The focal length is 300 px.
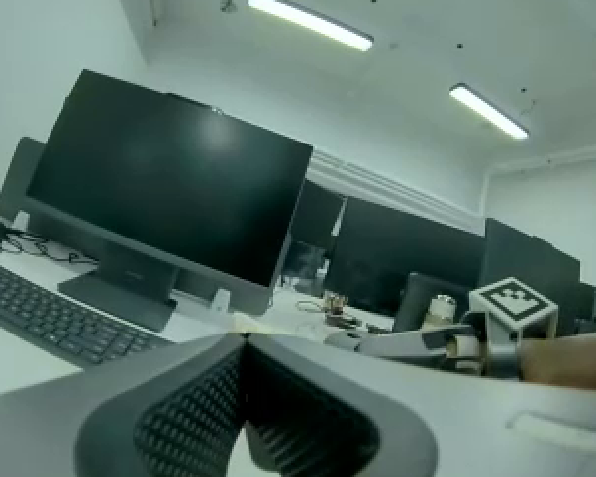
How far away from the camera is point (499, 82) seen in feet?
9.932

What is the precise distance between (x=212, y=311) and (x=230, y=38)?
12.540ft

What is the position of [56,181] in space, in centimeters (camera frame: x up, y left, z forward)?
(9.9, 47.1, 46.2)

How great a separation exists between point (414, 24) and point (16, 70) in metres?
3.531

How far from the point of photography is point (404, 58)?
311.1 centimetres

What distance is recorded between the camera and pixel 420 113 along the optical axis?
405.0cm

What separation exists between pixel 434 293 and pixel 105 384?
97.2 centimetres

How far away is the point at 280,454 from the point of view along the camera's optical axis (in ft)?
0.319

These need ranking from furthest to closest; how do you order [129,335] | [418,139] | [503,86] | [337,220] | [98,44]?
[418,139] > [503,86] > [98,44] > [337,220] > [129,335]

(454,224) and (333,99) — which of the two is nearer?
(333,99)

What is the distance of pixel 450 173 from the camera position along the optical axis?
4.168 metres

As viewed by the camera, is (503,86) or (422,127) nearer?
(503,86)

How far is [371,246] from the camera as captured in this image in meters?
1.128

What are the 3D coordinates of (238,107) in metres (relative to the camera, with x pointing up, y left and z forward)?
(1.570, 0.688, 3.307)

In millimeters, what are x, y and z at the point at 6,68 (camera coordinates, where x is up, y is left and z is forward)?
(905, 1606, 1004)

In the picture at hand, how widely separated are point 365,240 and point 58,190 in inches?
38.50

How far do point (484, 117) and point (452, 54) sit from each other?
1.264 metres

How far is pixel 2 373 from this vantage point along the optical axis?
0.670 feet

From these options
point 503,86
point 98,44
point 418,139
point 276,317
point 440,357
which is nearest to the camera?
point 440,357

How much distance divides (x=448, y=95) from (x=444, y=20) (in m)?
1.220

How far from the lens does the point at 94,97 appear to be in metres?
0.478

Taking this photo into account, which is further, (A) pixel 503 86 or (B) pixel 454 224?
(B) pixel 454 224

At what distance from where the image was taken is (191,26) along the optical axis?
3.109 meters
